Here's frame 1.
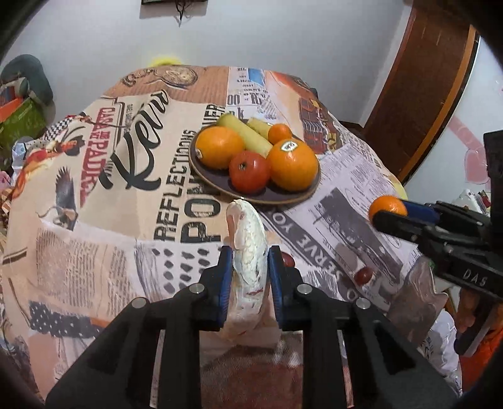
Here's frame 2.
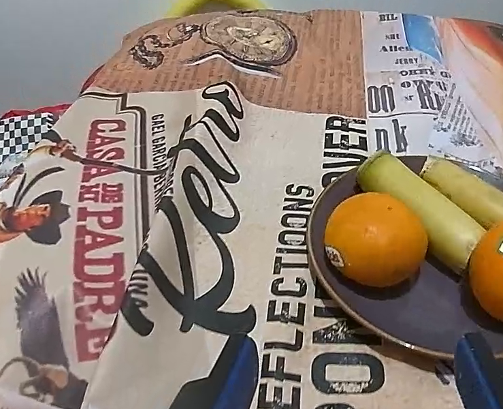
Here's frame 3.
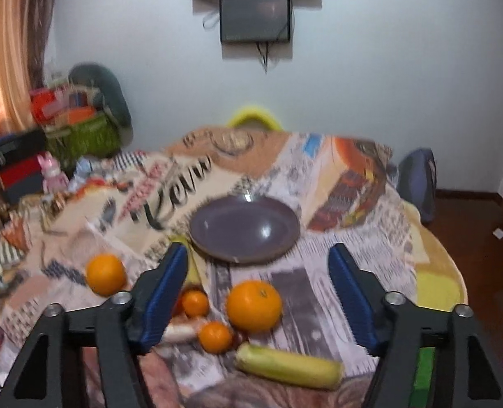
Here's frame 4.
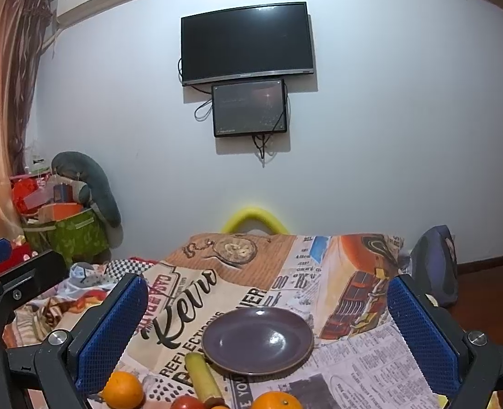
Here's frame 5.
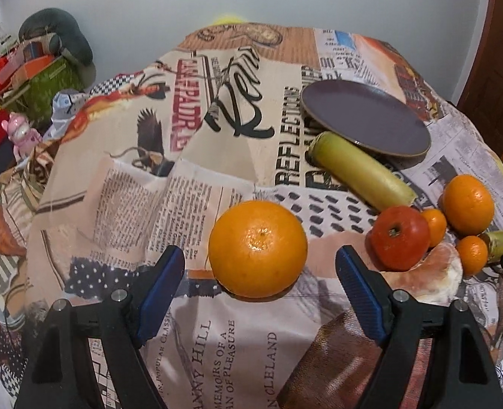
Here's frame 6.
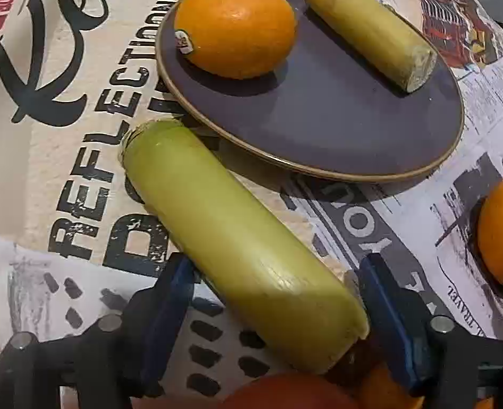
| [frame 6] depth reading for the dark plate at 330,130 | 16 cm |
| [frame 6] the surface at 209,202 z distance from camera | 11 cm |
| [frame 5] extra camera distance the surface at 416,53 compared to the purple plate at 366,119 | 84 cm |
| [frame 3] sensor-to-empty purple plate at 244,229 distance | 44 cm |
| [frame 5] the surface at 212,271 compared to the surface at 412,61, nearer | the surface at 212,271 |
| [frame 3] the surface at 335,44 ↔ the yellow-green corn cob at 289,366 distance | 147 cm |
